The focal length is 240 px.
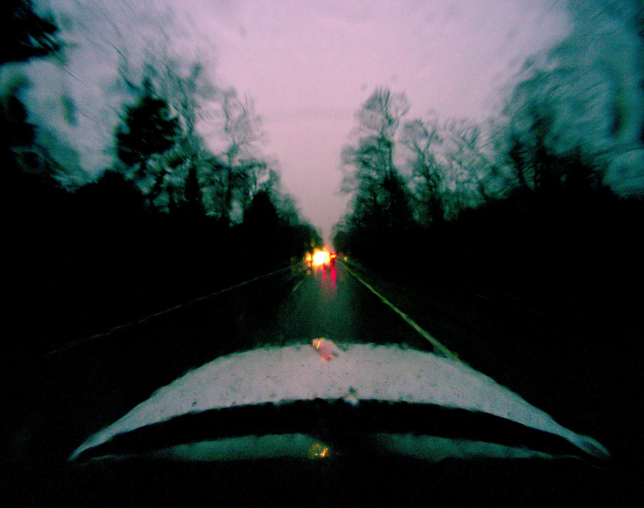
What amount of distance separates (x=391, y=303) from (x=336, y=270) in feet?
74.4

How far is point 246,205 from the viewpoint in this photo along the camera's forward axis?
2948cm

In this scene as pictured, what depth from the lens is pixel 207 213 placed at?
22.7 metres

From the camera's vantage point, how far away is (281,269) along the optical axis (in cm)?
2480

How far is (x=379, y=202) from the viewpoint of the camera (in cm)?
4293

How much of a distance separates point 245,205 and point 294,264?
482 inches

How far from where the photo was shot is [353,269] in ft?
74.8

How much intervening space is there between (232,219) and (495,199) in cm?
2634

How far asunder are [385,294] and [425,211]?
18.9 m

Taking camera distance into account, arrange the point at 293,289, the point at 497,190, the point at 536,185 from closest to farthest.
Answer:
1. the point at 293,289
2. the point at 536,185
3. the point at 497,190

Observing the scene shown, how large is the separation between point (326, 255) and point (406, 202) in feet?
36.7

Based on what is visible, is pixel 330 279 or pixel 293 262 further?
pixel 293 262

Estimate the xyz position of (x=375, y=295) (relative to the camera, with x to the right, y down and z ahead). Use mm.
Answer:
(1802, 1548, 8852)

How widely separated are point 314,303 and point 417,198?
69.4 feet

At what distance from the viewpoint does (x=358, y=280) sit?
14.4m

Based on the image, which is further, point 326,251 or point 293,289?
point 326,251

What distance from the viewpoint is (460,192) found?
1681cm

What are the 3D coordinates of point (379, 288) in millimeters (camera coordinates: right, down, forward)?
(2351, 1559, 10680)

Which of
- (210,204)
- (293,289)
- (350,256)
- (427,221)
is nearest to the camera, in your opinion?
(293,289)

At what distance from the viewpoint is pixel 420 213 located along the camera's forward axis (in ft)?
75.0

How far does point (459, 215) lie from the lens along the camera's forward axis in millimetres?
16291

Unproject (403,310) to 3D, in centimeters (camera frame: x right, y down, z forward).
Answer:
(208, 155, 650)

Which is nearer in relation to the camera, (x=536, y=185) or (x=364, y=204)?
(x=536, y=185)
